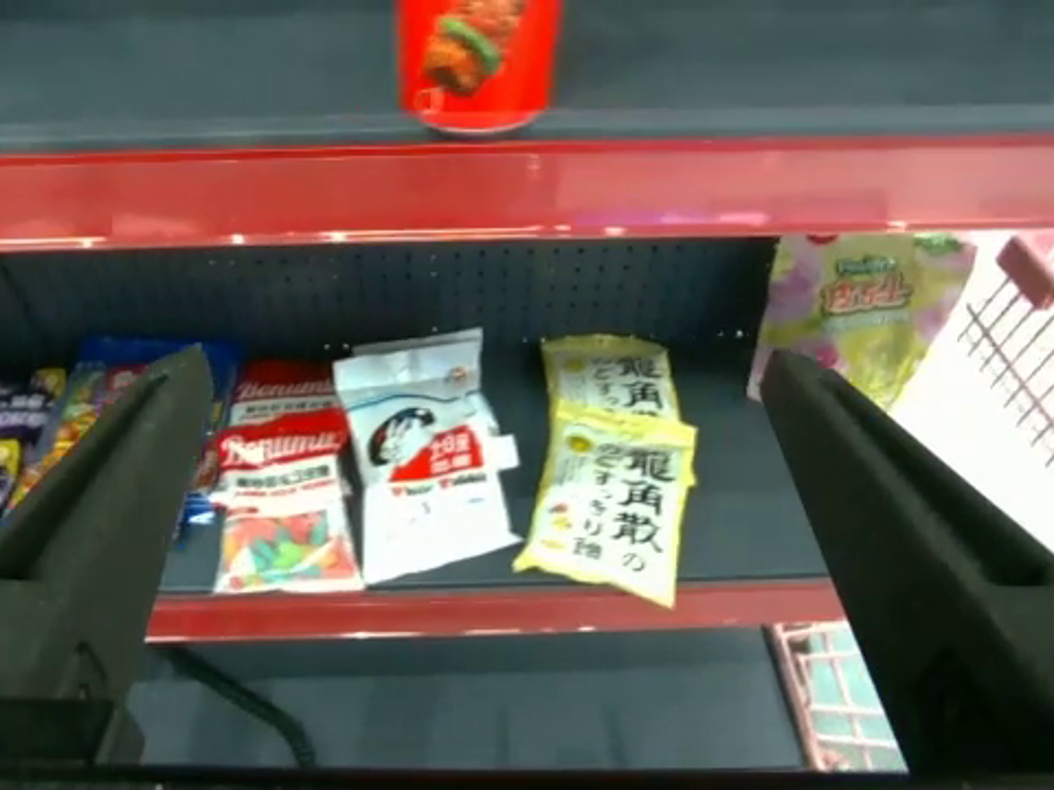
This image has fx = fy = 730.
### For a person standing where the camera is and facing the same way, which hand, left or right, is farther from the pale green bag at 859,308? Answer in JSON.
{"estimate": "left"}

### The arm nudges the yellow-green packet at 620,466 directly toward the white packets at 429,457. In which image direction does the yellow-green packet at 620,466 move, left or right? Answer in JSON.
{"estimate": "left"}

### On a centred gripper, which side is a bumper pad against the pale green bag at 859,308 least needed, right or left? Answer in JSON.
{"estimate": "left"}

